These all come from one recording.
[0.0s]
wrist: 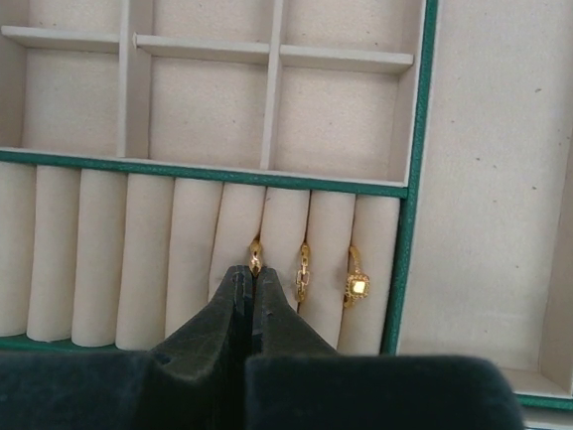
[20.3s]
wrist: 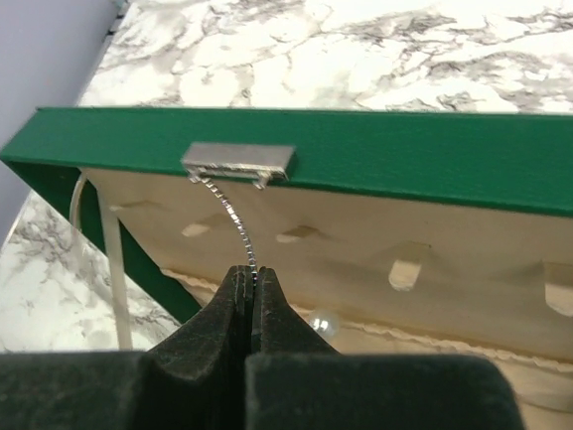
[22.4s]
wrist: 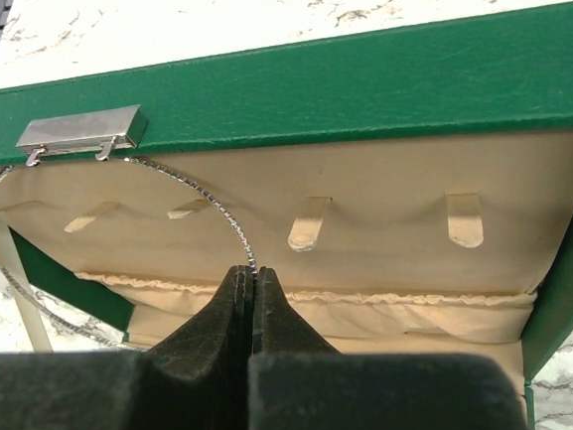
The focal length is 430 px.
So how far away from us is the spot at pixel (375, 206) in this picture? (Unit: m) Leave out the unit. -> 0.130
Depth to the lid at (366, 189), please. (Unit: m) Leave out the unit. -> 0.124
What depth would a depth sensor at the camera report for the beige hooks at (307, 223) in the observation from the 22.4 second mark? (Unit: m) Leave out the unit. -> 0.125
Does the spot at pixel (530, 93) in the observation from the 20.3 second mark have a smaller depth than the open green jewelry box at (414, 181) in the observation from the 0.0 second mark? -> No
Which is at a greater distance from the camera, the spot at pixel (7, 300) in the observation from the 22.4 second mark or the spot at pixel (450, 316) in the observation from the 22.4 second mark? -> spot at pixel (7, 300) in the observation from the 22.4 second mark
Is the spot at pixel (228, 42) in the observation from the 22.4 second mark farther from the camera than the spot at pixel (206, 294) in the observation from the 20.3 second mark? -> Yes
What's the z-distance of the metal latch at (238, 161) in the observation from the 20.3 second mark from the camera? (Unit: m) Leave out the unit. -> 0.114
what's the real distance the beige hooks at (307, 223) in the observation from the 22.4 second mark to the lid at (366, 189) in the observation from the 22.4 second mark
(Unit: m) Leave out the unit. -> 0.019
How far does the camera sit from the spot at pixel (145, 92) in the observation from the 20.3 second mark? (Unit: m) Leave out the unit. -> 0.504
